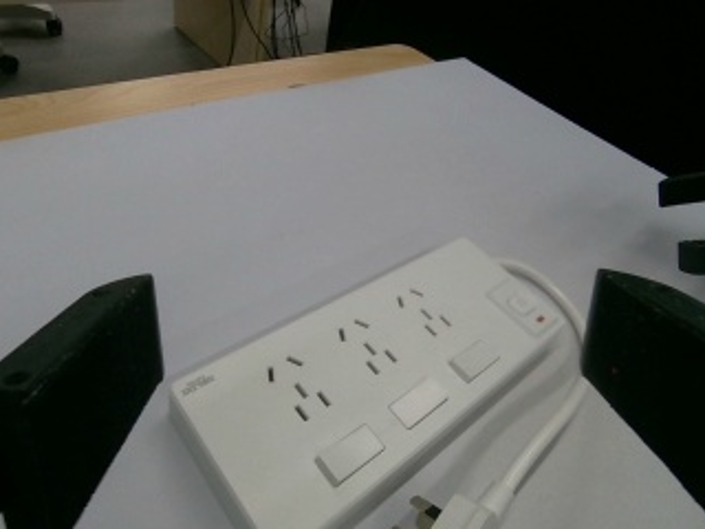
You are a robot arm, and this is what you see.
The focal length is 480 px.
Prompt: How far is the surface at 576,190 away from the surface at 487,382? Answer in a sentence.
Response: The distance is about 28.5 cm.

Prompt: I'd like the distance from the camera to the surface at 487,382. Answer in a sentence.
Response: I'd estimate 24.7 cm.

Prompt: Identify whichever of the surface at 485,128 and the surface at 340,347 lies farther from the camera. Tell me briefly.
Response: Farther: the surface at 485,128

